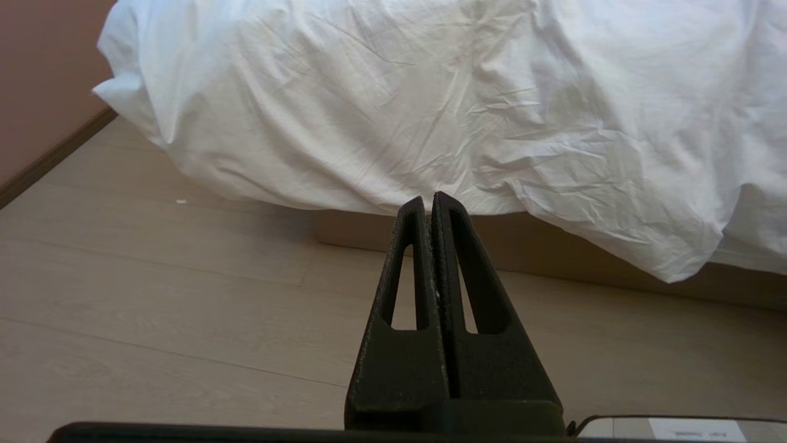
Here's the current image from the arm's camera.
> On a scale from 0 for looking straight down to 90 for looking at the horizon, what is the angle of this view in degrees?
44
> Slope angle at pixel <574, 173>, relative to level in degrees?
76
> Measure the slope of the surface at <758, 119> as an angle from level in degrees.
60
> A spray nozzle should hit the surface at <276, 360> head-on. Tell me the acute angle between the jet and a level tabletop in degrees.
90
